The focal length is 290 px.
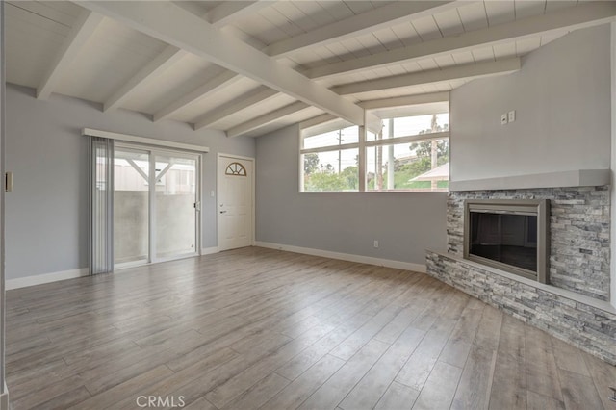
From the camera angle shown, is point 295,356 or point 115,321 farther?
point 115,321

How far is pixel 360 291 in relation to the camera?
370 centimetres

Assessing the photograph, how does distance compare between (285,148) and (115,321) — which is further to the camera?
(285,148)

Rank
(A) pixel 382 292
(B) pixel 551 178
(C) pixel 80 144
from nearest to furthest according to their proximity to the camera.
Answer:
1. (B) pixel 551 178
2. (A) pixel 382 292
3. (C) pixel 80 144

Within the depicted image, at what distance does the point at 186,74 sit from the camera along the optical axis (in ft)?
12.4

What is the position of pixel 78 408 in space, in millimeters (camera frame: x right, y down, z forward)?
(-1310, 1162, 1657)

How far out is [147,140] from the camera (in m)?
4.98

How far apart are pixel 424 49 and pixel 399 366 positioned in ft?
9.93

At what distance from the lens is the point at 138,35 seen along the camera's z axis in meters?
2.90

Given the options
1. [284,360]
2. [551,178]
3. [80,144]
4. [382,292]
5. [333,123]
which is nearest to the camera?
[284,360]

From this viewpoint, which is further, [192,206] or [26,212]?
[192,206]

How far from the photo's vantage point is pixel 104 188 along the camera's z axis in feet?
14.7

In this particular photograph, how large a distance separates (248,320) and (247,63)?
8.60 ft

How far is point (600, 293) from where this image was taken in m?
2.42

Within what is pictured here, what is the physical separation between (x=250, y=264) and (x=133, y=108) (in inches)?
128

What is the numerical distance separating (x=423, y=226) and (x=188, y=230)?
4393 millimetres

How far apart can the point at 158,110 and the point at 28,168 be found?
1.96m

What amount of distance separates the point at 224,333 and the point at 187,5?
9.40 feet

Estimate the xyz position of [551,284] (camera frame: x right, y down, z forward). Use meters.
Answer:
(2.34, 0.77, 2.80)

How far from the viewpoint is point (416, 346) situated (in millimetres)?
2342

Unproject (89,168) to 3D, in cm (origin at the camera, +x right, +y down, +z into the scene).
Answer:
(-330, -54, 437)

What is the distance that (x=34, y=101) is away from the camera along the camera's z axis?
154 inches

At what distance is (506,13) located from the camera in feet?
8.39
